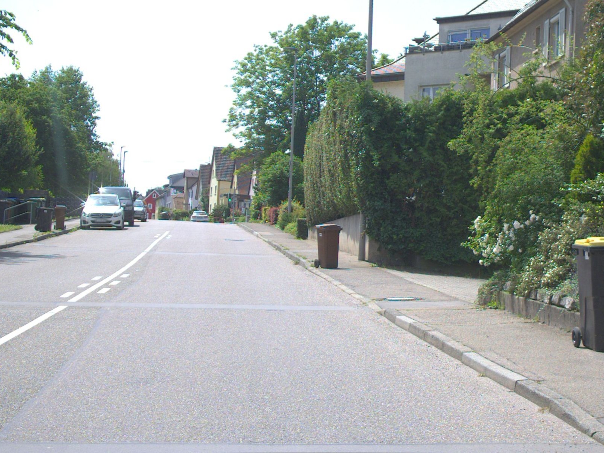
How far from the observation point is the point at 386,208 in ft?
97.1

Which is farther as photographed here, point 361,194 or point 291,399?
point 361,194

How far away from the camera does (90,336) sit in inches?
570

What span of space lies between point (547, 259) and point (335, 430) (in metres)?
7.82

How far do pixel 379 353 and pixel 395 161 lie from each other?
1668 cm

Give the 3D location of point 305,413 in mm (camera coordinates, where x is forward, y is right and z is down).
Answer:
(9564, 29, 1371)

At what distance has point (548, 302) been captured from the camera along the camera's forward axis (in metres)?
15.4

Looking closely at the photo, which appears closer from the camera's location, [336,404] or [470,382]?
[336,404]

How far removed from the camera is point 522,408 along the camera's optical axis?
985 centimetres

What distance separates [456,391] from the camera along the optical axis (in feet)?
34.9

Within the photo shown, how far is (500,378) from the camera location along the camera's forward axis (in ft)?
36.4

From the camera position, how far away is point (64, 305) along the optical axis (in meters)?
18.1

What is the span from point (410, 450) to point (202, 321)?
8.30 metres

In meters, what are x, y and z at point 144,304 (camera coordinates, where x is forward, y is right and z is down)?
(18.54, -2.26, 1.11)

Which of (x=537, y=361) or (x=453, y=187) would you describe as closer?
(x=537, y=361)

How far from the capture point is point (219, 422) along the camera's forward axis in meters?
9.10

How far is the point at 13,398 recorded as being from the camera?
393 inches

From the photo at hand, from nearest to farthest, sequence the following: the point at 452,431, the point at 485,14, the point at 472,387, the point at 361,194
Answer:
the point at 452,431, the point at 472,387, the point at 361,194, the point at 485,14

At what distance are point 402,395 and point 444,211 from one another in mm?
19583

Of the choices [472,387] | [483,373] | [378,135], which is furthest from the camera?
[378,135]

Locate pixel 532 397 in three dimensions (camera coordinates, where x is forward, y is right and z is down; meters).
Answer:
(10.01, 1.79, 1.32)

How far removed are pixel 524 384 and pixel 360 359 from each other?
2.59m

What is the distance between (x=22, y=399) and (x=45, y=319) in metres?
6.21
